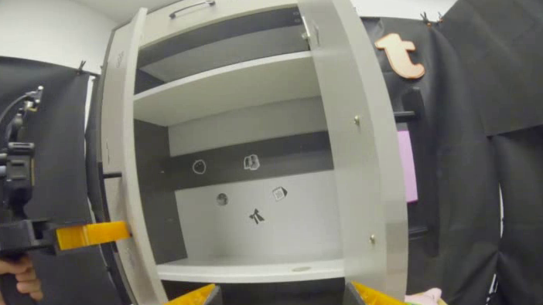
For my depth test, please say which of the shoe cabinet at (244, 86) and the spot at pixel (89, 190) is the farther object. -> the spot at pixel (89, 190)
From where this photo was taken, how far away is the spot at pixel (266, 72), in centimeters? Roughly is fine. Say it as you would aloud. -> forty-eight centimetres
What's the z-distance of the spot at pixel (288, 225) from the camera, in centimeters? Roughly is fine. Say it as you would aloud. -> sixty-eight centimetres
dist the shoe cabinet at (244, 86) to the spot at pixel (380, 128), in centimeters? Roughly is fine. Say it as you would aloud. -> forty-five centimetres
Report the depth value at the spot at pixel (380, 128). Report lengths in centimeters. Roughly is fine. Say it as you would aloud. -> thirteen centimetres
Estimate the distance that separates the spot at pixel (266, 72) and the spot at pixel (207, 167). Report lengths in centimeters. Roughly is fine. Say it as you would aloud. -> forty centimetres
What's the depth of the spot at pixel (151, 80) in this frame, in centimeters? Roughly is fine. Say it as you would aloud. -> sixty-five centimetres
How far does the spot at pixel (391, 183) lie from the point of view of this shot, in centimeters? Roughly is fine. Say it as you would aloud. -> twelve centimetres
